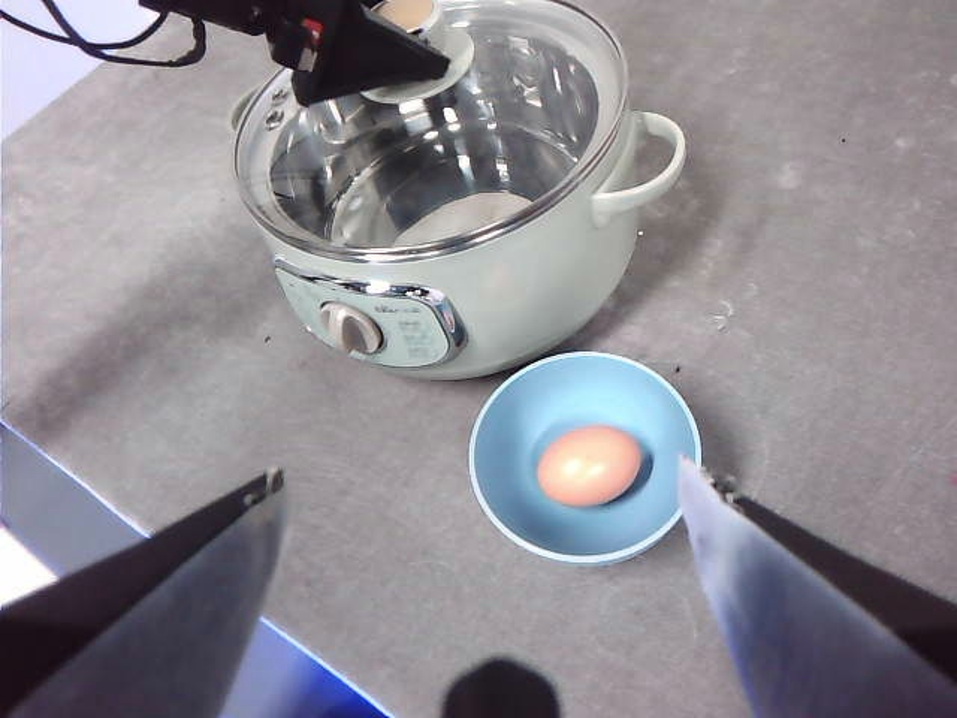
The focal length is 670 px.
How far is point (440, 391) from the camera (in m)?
0.456
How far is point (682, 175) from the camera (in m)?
0.524
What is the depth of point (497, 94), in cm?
47.6
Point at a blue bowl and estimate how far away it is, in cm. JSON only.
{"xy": [509, 510], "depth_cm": 36.3}
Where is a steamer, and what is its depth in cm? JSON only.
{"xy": [509, 286], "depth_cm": 36.5}
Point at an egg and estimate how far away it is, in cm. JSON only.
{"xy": [586, 465], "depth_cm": 36.5}
